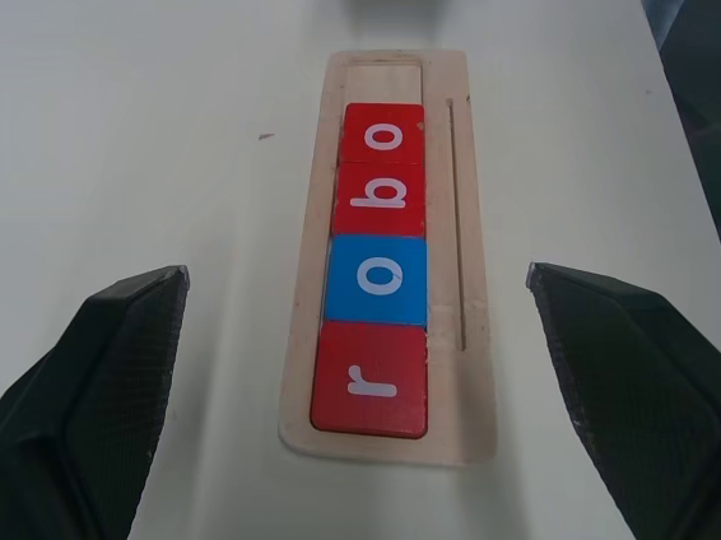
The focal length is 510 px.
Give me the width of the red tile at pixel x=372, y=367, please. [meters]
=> 0.031
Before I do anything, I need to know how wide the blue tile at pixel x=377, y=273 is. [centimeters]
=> 3.1
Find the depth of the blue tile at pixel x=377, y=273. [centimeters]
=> 15.9
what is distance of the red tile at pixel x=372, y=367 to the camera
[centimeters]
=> 14.3
